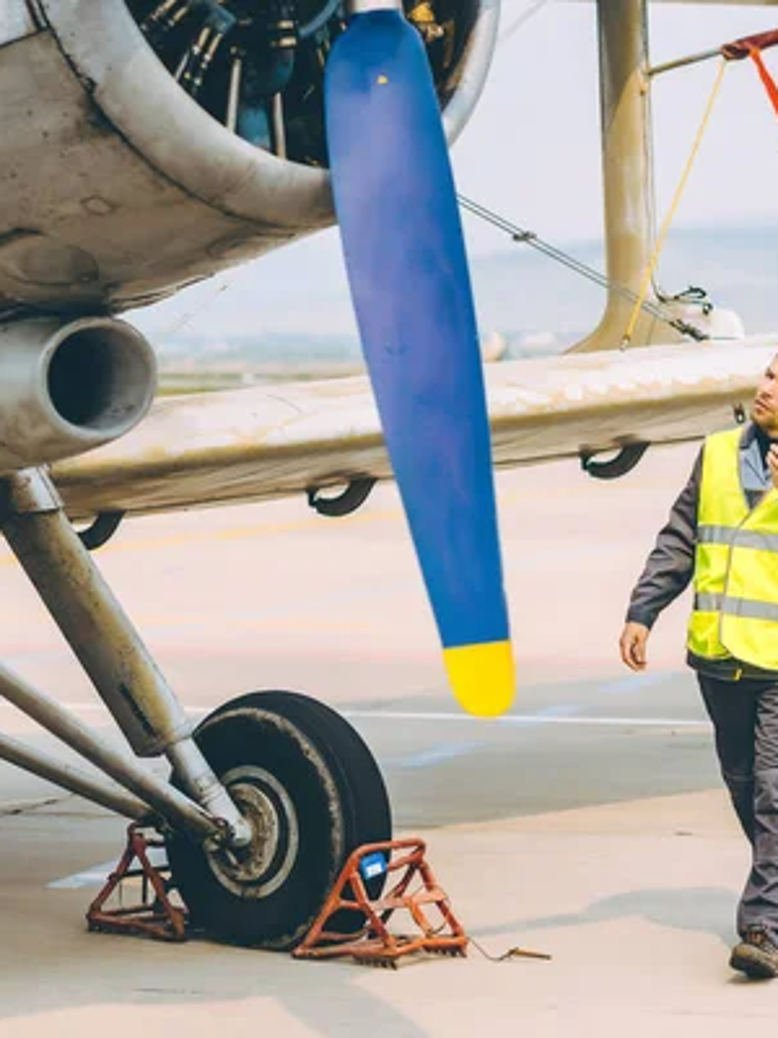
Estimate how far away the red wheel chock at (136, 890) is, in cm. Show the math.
Edge pixels: (134, 823), (134, 936)
Real span ≈ 33.2 cm
Span in pixels = 936 - 823 = 113 px
Focal length ≈ 2560 px
Depth = focal length * real span / span in pixels = 2560 * 33.2 / 113 = 752.1 cm
